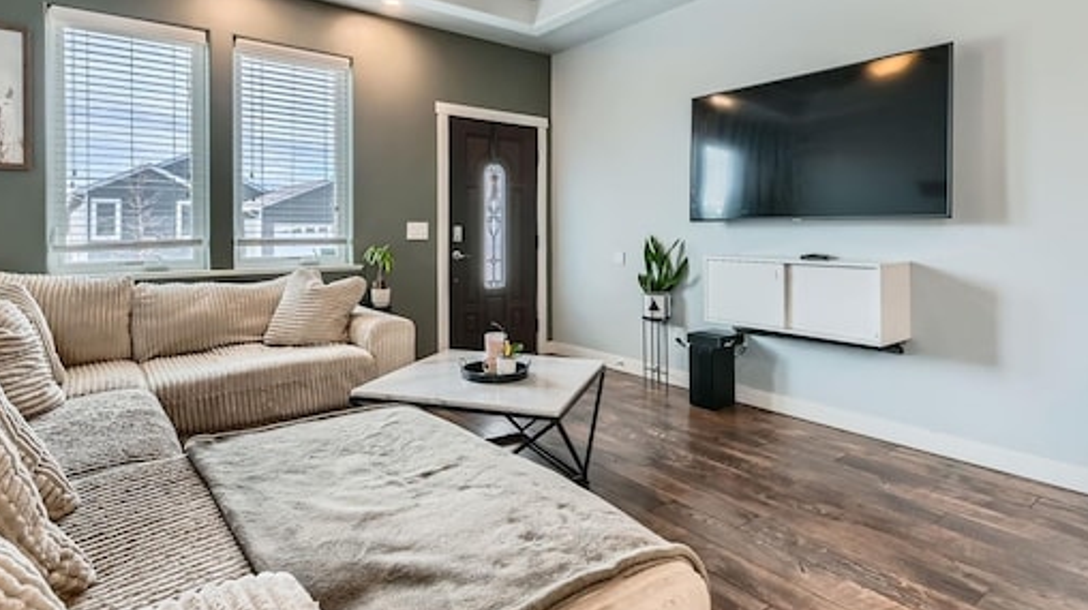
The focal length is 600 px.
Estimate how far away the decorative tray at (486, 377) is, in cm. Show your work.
Opposite edges: (461, 372), (528, 372)
True size: about 30.8 cm
Size in pixels = 528 - 461 = 67 px
Distance = focal length * true size / size in pixels = 600 * 30.8 / 67 = 275.8 cm
